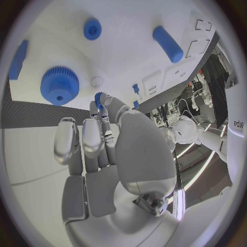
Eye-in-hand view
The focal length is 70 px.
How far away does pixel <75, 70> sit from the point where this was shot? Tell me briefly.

3 in or so.

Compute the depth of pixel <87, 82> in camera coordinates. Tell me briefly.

Roughly 4 in from the viewpoint.

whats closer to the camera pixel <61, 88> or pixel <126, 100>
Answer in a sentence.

Pixel <61, 88> is nearer the lens.

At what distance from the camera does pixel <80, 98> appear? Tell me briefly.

About 5 in.

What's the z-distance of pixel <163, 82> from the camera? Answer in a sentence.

It's roughly 8 in from the lens.

